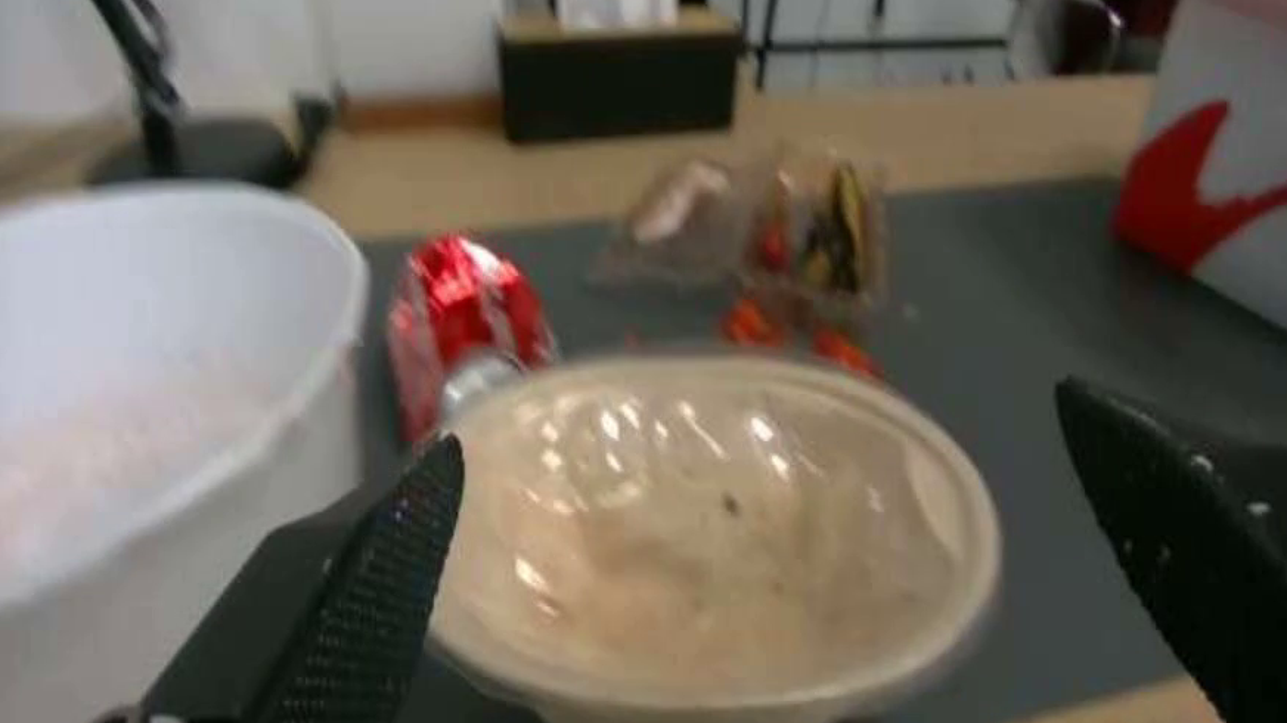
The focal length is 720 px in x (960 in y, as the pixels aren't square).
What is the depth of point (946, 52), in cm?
294.0
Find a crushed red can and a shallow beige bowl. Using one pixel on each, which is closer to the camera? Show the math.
Crushed red can: at (459, 320), depth: about 39.5 cm
Shallow beige bowl: at (712, 564), depth: about 28.9 cm
Compare the depths: 28.9 < 39.5
Closer to the camera: shallow beige bowl
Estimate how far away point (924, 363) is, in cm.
44.1
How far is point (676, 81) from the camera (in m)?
0.69
